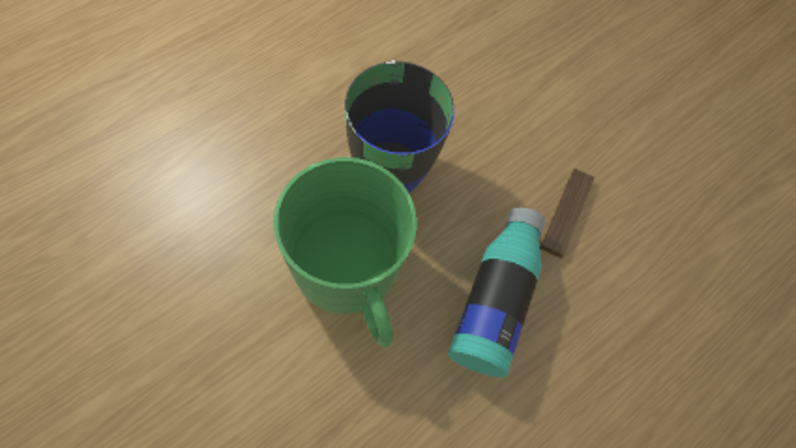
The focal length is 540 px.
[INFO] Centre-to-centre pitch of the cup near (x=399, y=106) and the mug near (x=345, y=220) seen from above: 96 millimetres
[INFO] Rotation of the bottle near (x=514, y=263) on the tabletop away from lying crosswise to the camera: 68°
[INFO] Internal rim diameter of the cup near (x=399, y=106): 79 millimetres
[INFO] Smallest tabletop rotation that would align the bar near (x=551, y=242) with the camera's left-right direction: 64°
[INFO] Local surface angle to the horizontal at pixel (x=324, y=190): 87°
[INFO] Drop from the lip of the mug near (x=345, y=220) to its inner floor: 81 millimetres
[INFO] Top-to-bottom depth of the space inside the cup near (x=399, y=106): 93 millimetres
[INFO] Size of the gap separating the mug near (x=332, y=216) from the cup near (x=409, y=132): 6 millimetres
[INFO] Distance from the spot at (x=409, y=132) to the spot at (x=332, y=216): 102 millimetres
